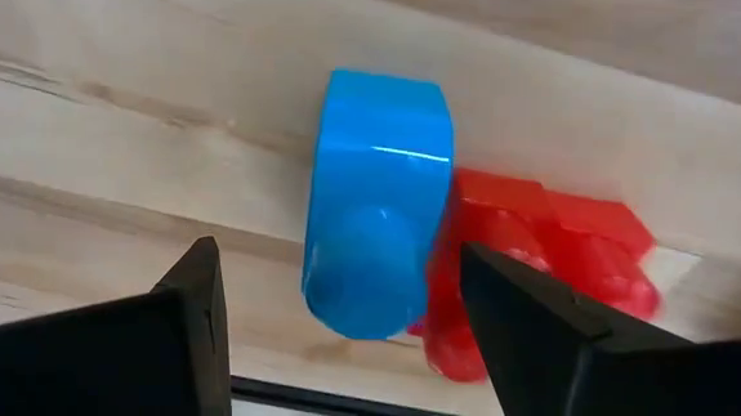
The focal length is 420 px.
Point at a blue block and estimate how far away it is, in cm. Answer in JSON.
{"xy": [380, 182], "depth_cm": 9.5}
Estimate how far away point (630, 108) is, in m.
0.123
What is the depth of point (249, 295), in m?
0.174
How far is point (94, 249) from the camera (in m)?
0.162
